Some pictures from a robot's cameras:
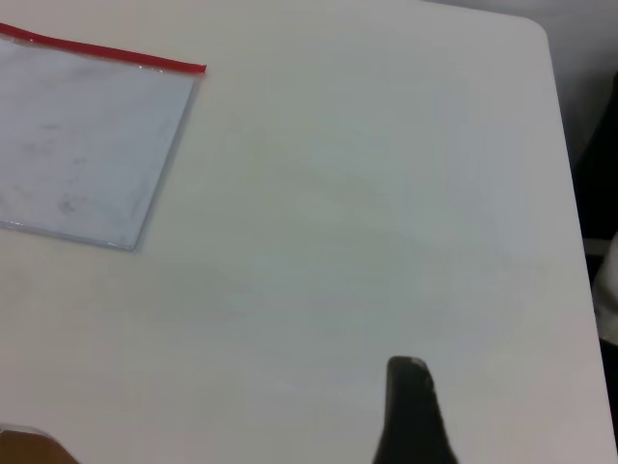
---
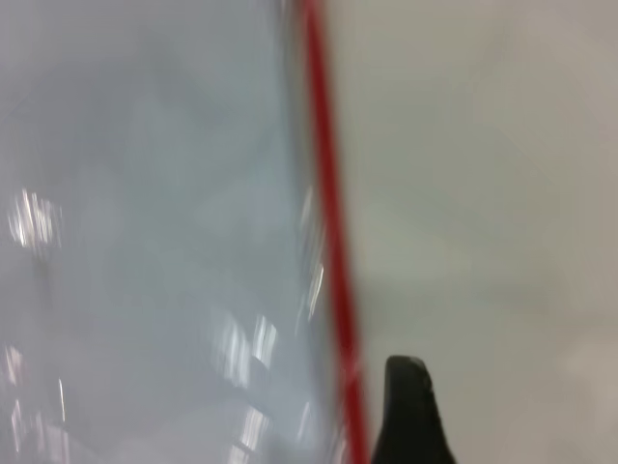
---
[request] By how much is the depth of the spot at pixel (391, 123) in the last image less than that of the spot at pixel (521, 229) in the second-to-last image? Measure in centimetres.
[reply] 32.8
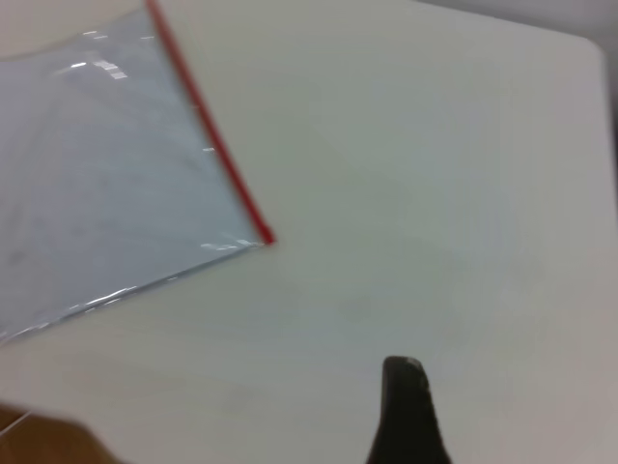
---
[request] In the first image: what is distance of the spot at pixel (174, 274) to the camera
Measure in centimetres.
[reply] 51.7
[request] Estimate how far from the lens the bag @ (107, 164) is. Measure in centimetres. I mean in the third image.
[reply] 57.4
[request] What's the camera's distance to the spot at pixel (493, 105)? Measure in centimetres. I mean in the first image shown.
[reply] 67.1
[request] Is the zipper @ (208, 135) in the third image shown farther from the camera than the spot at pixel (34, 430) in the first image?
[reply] Yes
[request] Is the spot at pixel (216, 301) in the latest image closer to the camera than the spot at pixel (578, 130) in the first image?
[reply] Yes
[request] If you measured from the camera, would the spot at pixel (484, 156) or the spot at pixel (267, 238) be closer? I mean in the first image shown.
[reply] spot at pixel (267, 238)
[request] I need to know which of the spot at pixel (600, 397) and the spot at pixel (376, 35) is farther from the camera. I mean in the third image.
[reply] spot at pixel (376, 35)
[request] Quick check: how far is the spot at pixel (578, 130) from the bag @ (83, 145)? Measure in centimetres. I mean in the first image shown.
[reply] 78.8
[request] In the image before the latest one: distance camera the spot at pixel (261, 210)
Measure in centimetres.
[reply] 25.2
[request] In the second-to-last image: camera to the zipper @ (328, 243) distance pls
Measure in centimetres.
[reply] 25.1
